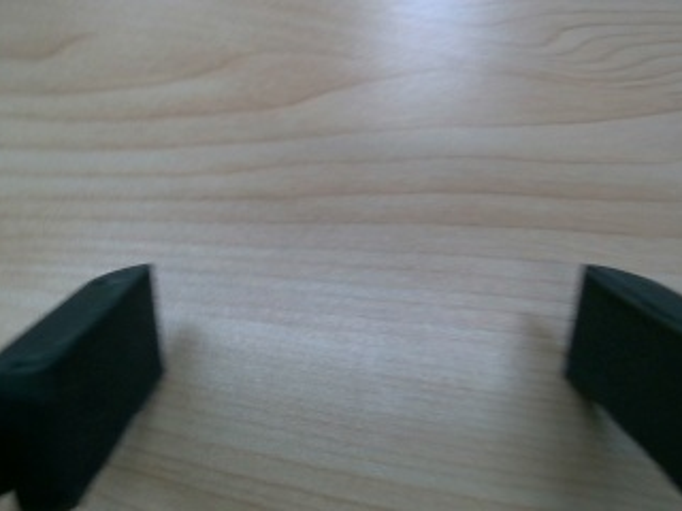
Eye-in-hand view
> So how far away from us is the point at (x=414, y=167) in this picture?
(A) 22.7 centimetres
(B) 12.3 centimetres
(B) 12.3 centimetres
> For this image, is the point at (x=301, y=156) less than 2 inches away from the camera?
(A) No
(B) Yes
(A) No
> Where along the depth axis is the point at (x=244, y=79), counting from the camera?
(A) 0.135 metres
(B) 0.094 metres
(A) 0.135 metres
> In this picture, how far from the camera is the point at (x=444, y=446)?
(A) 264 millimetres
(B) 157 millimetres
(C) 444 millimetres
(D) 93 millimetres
(D) 93 millimetres
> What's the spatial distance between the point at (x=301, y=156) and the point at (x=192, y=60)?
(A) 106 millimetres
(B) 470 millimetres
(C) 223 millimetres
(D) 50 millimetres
(D) 50 millimetres
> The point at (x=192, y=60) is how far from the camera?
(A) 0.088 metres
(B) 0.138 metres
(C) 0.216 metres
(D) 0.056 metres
(B) 0.138 metres
